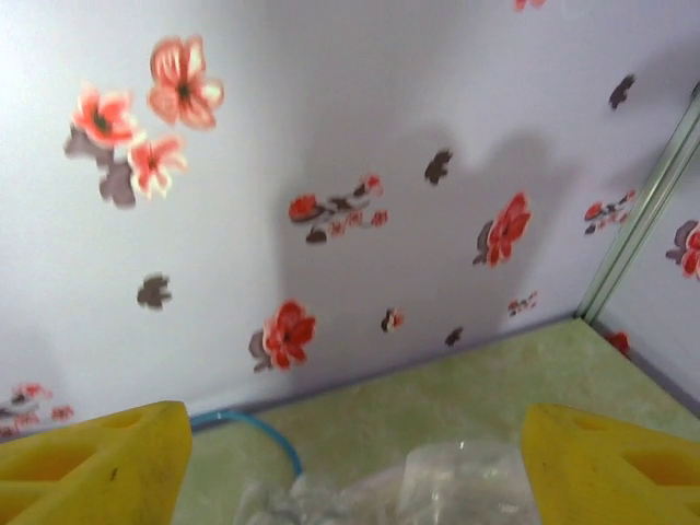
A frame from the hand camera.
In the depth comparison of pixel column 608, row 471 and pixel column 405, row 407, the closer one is pixel column 608, row 471.
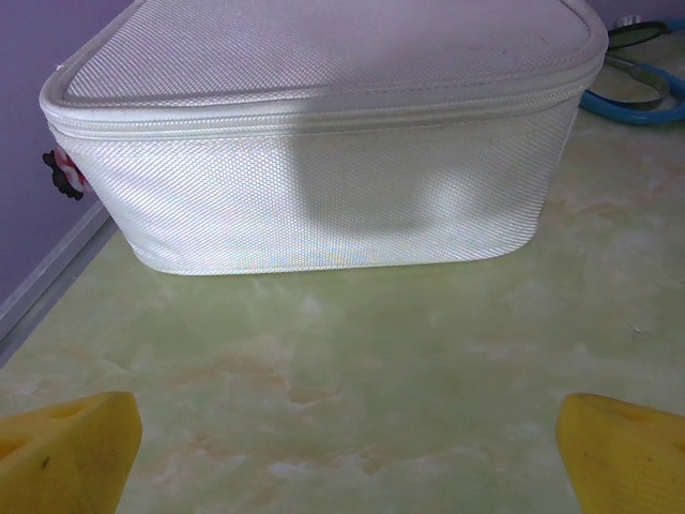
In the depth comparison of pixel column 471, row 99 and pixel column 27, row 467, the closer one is pixel column 27, row 467.
